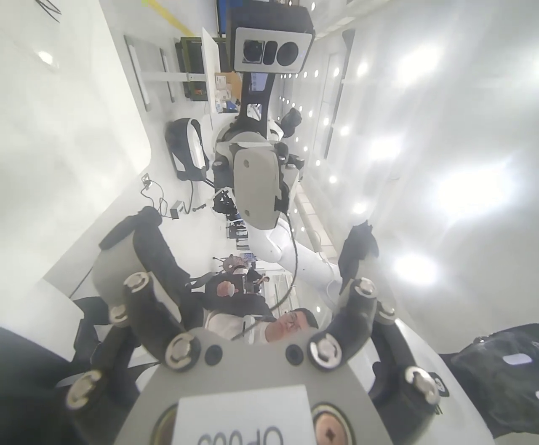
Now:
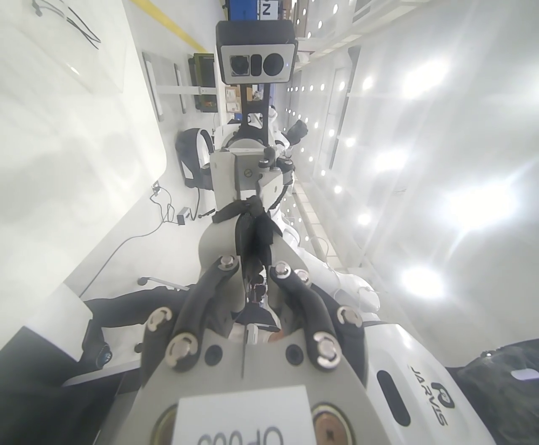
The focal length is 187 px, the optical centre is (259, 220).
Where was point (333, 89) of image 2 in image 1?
[327, 76]
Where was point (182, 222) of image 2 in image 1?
[176, 216]
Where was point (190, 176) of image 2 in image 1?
[182, 168]
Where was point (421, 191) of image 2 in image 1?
[414, 179]
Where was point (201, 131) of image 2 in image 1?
[191, 121]
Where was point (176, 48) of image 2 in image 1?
[162, 31]
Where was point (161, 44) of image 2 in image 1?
[144, 27]
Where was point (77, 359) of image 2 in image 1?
[69, 359]
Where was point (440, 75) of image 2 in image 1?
[435, 59]
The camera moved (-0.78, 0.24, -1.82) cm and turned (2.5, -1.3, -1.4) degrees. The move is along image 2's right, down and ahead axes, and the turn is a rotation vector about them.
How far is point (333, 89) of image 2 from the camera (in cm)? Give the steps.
In image 1: (327, 76)
Lens distortion: small
Without the rotation = (327, 76) rotated by (-2.5, 1.3, 1.4) degrees = (333, 89)
Shift in x = 333 - 333 = 0 px, too small to triangulate
Depth ≈ 532.8 cm
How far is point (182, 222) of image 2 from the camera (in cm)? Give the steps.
In image 1: (176, 216)
Lens distortion: small
Without the rotation = (176, 216) rotated by (-2.5, 1.3, 1.4) degrees = (181, 222)
Shift in x = 181 - 182 = -1 px, too small to triangulate
Depth ≈ 224.8 cm
